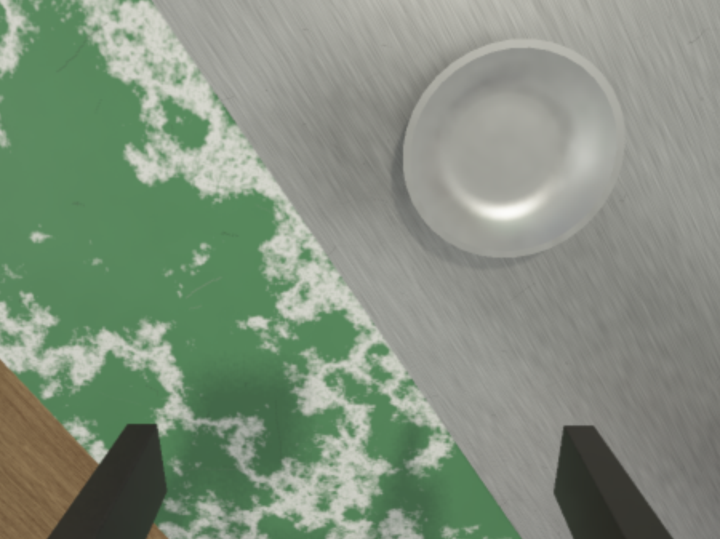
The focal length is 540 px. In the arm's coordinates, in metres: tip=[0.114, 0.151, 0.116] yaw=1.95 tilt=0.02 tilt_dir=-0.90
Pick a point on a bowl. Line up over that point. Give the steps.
Bowl: at (514, 147)
Going straight down, the gripper lands at: (365, 255)
Error right in the picture ~ 0.062 m
Error up in the picture ~ 0.050 m
Picture right, in the arm's axes = (cos(yaw), sin(yaw)) = (cos(1.95), sin(1.95)) = (-0.370, 0.929)
Picture up, in the arm's axes = (-sin(yaw), cos(yaw)) = (-0.929, -0.370)
Move = error right * picture right + error up * picture up = 0.062 * (-0.370, 0.929) + 0.050 * (-0.929, -0.370) = (-0.069, 0.039) m
New position = tip + move = (0.114, 0.151) + (-0.069, 0.039) = (0.045, 0.190) m
Distance to move = sqrt((-0.069)**2 + 0.039**2) = 0.079 m
Lined up already (within 0.02 m)? 0.079 >= 0.02, so no
